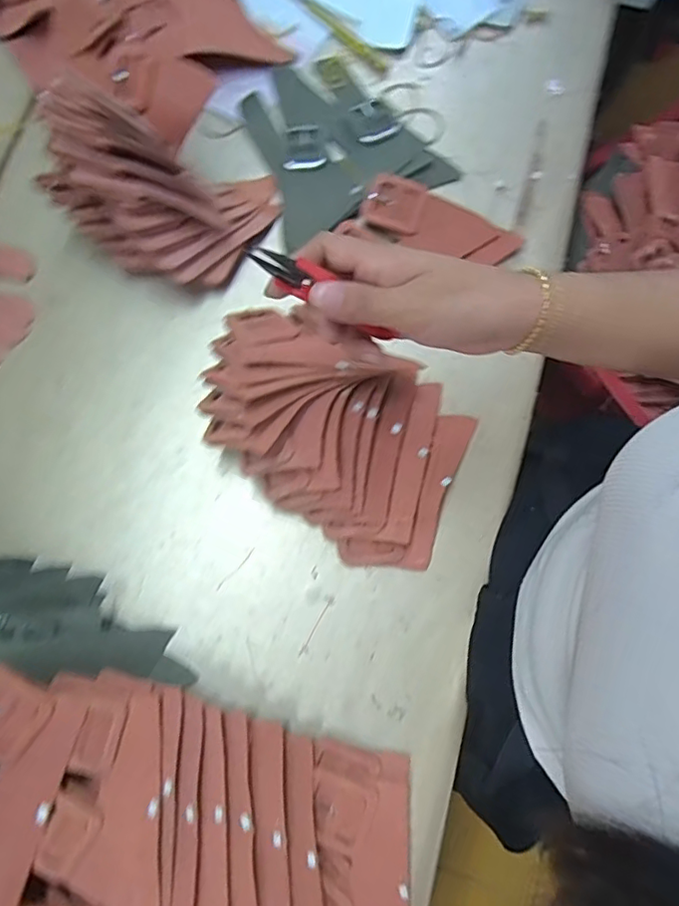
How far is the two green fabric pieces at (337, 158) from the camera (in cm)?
51.8
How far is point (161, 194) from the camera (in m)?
0.40
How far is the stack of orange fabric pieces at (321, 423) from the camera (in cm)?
43.0
